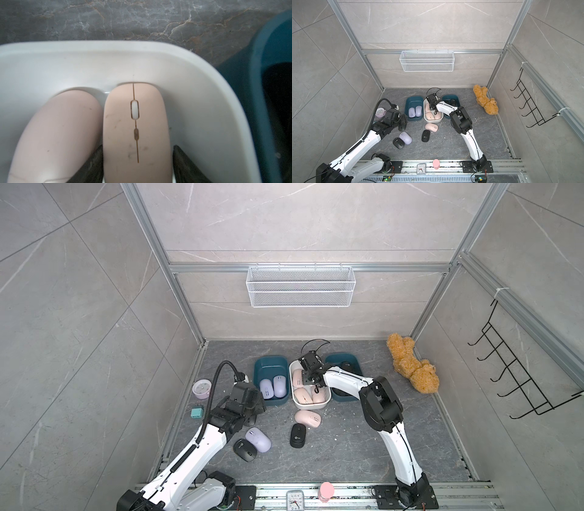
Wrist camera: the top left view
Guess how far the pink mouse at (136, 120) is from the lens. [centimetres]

7.8

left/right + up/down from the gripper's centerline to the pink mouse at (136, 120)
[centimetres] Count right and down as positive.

(-0.4, -3.4)

